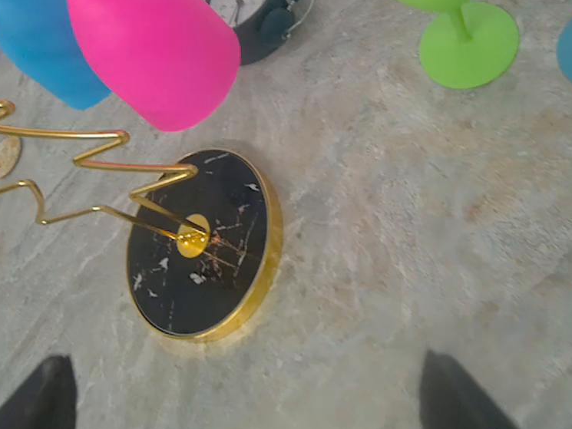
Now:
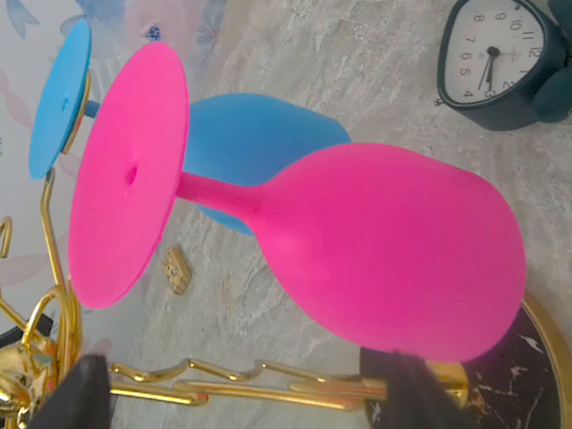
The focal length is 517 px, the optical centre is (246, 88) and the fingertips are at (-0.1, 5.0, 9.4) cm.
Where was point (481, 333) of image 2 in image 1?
[211, 98]
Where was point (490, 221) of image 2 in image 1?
[222, 30]
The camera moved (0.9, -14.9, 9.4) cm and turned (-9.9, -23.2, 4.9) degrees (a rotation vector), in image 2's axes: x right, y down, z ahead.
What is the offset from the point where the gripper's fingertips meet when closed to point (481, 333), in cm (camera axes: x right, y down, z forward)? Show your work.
Match in image 1: (211, 98)
Lens distortion: small
Corrected for the turn = (211, 98) rotated by (9.9, 23.2, -4.9) degrees = (425, -2)
Shift in y = -2 − 333 = -335 px
Pixels from centre = -2 − 88 = -90 px
Depth = (focal length × move down − pixels from centre × move ahead) ÷ shift = (517 × (-14.9) − (-90) × 9.4) ÷ (-335) = (-7703.3 − (-846)) ÷ (-335) = -6857.3 ÷ (-335) = 20.5 cm
Right of the camera ≈ 9.3 cm
Down from the camera ≈ 9.1 cm
Offset = (right, down, depth) − fingertips = (9.3, 9.1, 20.5) − (-0.1, 5.0, 9.4) = (9.4, 4.1, 11.1) cm
Between the fingers? no
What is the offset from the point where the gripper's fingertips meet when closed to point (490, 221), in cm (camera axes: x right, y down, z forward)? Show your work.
Match in image 1: (222, 30)
Lens distortion: small
Corrected for the turn = (222, 30) rotated by (9.9, 23.2, -4.9) degrees = (433, -79)
Shift in y = -79 − 221 = -300 px
Pixels from centre = -79 − 88 = -167 px
Depth = (focal length × move down − pixels from centre × move ahead) ÷ shift = (517 × (-14.9) − (-167) × 9.4) ÷ (-300) = (-7703.3 − (-1569.8)) ÷ (-300) = -6133.5 ÷ (-300) = 20.4 cm
Right of the camera ≈ 9.7 cm
Down from the camera ≈ 4.9 cm
Offset = (right, down, depth) − fingertips = (9.7, 4.9, 20.4) − (-0.1, 5.0, 9.4) = (9.8, -0.1, 11.0) cm
Between the fingers? no
